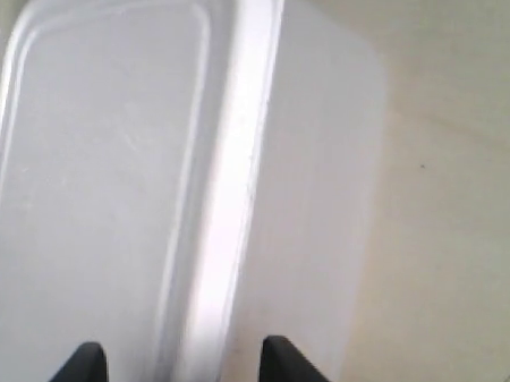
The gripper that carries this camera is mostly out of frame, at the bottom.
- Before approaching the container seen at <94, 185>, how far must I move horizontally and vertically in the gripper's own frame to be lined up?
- Left 23 millimetres and up 30 millimetres.
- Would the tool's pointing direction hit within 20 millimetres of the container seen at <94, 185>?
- Nope.
